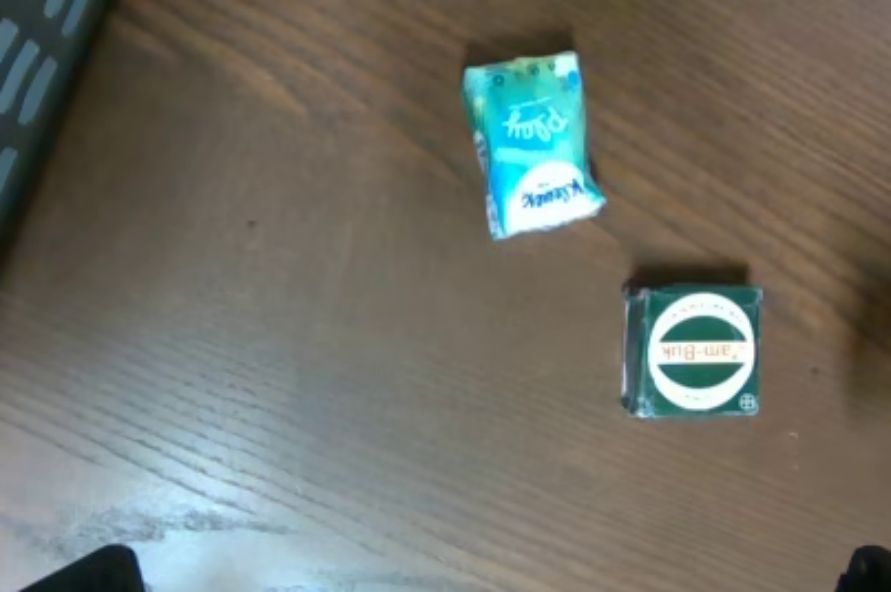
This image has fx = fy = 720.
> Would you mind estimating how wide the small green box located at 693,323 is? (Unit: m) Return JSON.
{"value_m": 0.066}
